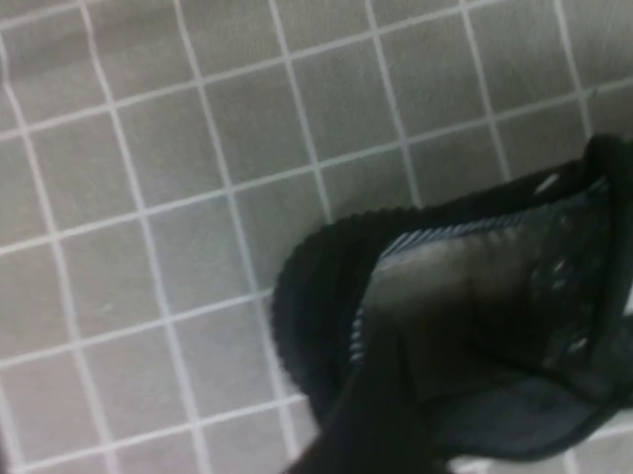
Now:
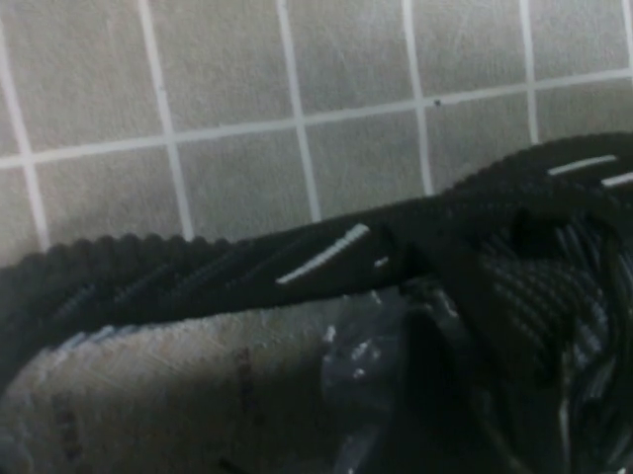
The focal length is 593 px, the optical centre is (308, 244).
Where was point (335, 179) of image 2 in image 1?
[521, 157]
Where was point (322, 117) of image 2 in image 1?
[508, 113]
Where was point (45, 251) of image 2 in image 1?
[330, 223]
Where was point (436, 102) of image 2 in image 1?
[594, 91]
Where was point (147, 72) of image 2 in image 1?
[385, 101]
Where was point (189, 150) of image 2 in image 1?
[416, 149]
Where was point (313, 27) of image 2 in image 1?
[495, 52]
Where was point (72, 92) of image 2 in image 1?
[340, 120]
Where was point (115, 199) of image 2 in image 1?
[370, 187]
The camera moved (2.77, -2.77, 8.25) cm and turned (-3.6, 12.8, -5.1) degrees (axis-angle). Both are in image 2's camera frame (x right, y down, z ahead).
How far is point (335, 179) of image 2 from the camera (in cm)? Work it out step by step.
Match in image 1: (521, 157)
Lens distortion: small
Corrected for the turn = (521, 157) rotated by (3.6, -12.8, 5.1) degrees = (390, 137)
Shift in x = 390 - 335 = 55 px
Pixels from centre = 390 - 308 = 82 px
Depth = (focal length × move right - pixels from centre × move ahead) / shift = (593 × 2.77 - 82 × 8.25) / 55 = (1642.61 - 676.5) / 55 = 966.11 / 55 = 17.6 cm
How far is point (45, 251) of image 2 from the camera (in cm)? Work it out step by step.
Match in image 1: (330, 223)
Lens distortion: small
Corrected for the turn = (330, 223) rotated by (3.6, -12.8, 5.1) degrees = (200, 181)
Shift in x = 200 - 45 = 155 px
Pixels from centre = 200 - 308 = -108 px
Depth = (focal length × move right - pixels from centre × move ahead) / shift = (593 × 2.77 - (-108) × 8.25) / 155 = (1642.61 - (-891)) / 155 = 2533.61 / 155 = 16.3 cm
